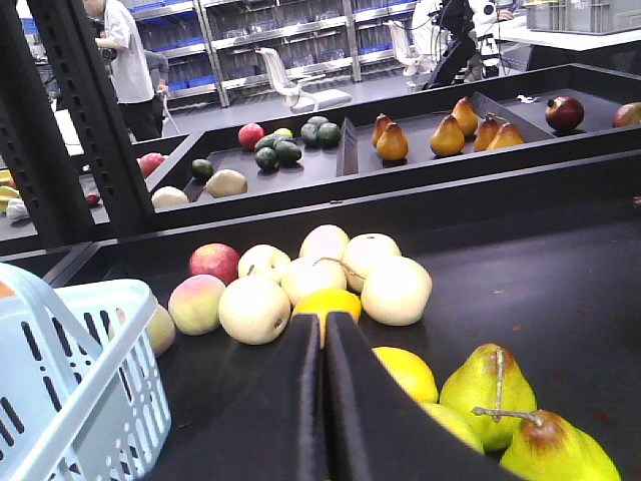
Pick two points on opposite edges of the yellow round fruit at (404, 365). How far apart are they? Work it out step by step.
Physical size: about 6.3 cm
Edges: (387, 346), (436, 400)
Apparent size = sqrt((436 - 387)^2 + (400 - 346)^2) = 73 px
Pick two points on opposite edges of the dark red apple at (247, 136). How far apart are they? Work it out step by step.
Physical size: about 8.0 cm
Edges: (241, 144), (259, 125)
Apparent size = sqrt((259 - 241)^2 + (144 - 125)^2) = 26 px
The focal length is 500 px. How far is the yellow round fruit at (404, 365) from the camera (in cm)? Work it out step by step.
Distance = focal length * physical size / apparent size = 500 * 6.3 / 73 = 43.2 cm
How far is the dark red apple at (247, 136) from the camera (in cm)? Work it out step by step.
Distance = focal length * physical size / apparent size = 500 * 8.0 / 26 = 153.8 cm
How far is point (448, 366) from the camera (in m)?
0.514
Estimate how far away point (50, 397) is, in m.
0.522
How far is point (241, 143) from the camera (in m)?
1.508
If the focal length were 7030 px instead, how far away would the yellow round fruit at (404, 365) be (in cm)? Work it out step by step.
Distance = focal length * physical size / apparent size = 7030 * 6.3 / 73 = 606.7 cm
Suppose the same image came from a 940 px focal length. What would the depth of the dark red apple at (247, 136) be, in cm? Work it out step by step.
Distance = focal length * physical size / apparent size = 940 * 8.0 / 26 = 289.2 cm
